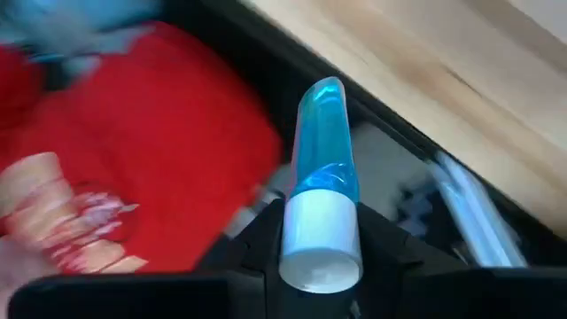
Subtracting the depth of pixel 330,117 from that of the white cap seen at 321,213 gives -1.7 inches.
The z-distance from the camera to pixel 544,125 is 6.8 inches.
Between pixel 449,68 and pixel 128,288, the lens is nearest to pixel 128,288.
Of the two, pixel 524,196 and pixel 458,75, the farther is pixel 524,196.
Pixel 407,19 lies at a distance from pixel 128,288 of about 7.7 inches.
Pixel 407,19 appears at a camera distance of 6.9 inches.
